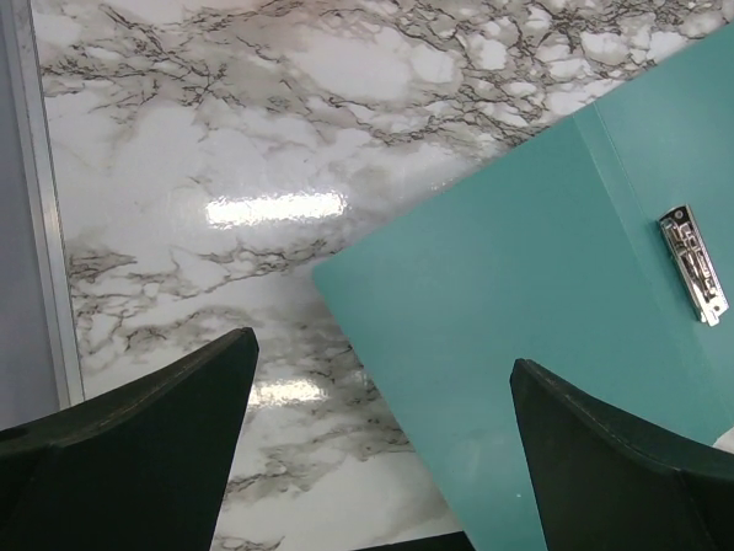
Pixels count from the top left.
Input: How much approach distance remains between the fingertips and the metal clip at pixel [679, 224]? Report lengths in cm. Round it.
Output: Approx. 21 centimetres.
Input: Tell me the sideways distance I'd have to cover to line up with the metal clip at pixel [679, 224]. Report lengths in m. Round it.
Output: Right by 0.23 metres.
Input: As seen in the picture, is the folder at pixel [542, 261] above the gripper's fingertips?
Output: Yep.
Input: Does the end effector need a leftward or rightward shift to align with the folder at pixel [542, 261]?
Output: Right.
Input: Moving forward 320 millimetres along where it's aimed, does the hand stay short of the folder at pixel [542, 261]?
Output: Nope.
